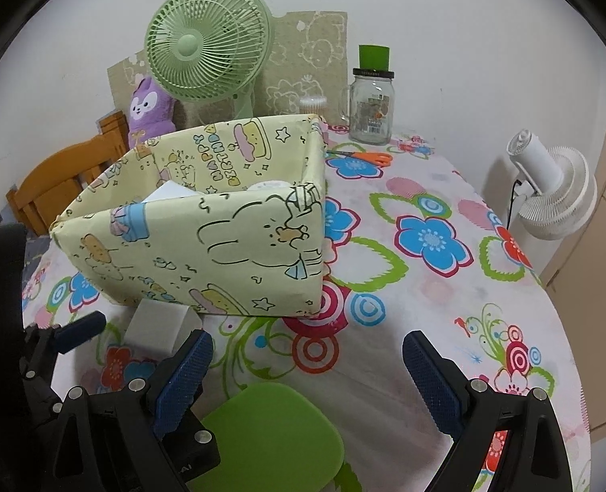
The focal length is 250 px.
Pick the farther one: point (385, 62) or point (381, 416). Point (385, 62)
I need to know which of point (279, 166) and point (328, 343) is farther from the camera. Point (279, 166)
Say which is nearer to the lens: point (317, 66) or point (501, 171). Point (317, 66)
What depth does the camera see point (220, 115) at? 499 mm
